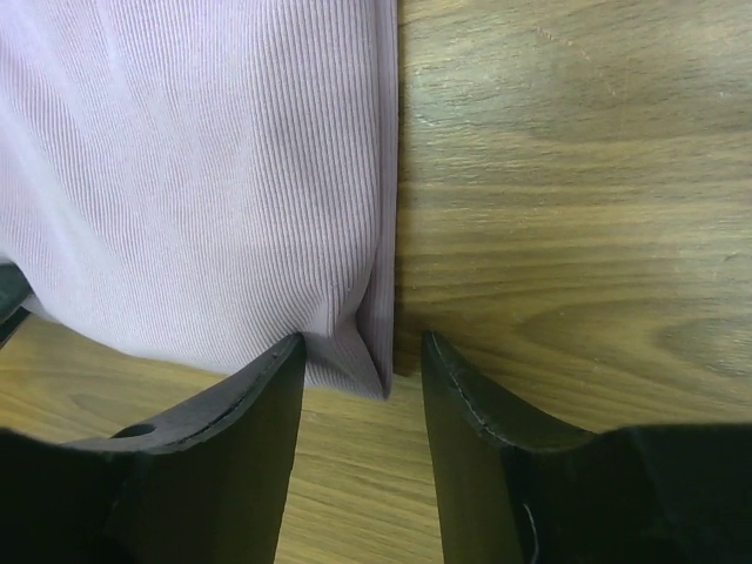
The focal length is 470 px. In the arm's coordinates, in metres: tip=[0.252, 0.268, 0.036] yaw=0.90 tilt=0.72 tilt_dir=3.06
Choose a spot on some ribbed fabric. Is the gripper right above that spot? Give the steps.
Ribbed fabric: pixel (200, 147)
Spot straight below the gripper: (362, 345)
Gap right in the image ≈ -0.051 m
Gap up in the image ≈ 0.062 m
Image right, in the arm's axes = (cos(yaw), sin(yaw)) = (cos(0.90), sin(0.90)) = (0.622, 0.783)
Image up, in the arm's axes = (-sin(yaw), cos(yaw)) = (-0.783, 0.622)
Move = gap right × image right + gap up × image up = -0.051 × (0.622, 0.783) + 0.062 × (-0.783, 0.622) = (-0.080, -0.001) m
Target = tip + move = (0.252, 0.268) + (-0.080, -0.001) = (0.172, 0.267) m
Distance to move = √((-0.080)² + (-0.001)²) = 0.080 m
Lined up (within 0.02 m)? 0.080 ≥ 0.02, so no
